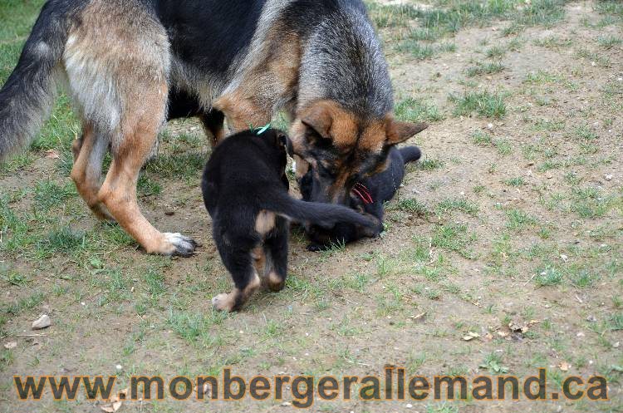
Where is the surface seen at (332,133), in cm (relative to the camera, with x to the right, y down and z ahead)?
(16, -56, 511)

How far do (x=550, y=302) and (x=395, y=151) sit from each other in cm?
206

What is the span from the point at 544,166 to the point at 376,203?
1.91 metres

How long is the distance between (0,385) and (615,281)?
4.13 meters

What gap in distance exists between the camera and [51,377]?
4059mm

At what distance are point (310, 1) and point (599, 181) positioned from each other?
3.08m

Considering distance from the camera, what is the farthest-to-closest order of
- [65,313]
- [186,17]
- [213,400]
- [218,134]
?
[218,134] → [186,17] → [65,313] → [213,400]

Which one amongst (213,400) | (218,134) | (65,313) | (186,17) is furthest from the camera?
(218,134)

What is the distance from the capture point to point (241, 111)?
18.8ft

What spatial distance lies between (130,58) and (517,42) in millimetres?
5330

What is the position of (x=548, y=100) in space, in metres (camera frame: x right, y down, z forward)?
(2.65, -1.18, 7.45)

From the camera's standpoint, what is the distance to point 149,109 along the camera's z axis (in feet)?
17.8

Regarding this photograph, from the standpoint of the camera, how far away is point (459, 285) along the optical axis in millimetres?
4812

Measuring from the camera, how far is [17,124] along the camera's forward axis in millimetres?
5148

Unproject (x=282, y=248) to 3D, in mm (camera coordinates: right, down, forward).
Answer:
(-202, 299, 4703)

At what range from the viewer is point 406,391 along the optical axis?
3.85 meters

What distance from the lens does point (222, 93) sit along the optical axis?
19.4 feet

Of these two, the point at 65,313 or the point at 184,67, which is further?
the point at 184,67

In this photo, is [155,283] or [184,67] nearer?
[155,283]

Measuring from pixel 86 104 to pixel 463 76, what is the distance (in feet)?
15.3

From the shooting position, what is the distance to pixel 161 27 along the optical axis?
5.54m

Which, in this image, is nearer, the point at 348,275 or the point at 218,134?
the point at 348,275

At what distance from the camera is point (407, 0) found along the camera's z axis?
10.6 m
